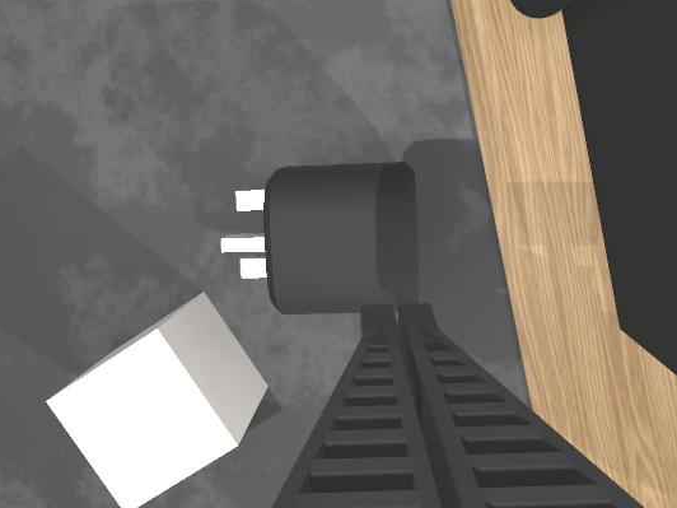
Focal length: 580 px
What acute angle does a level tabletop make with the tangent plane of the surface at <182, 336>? About 90 deg.
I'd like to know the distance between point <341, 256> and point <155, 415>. About 7.2 cm.
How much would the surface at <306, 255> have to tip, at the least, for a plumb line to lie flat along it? About 90 deg.
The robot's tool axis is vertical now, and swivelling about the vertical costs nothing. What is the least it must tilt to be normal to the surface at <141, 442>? About 0 deg.
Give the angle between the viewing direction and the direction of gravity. About 12 deg.
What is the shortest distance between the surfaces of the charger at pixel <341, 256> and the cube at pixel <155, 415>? About 1.9 cm.
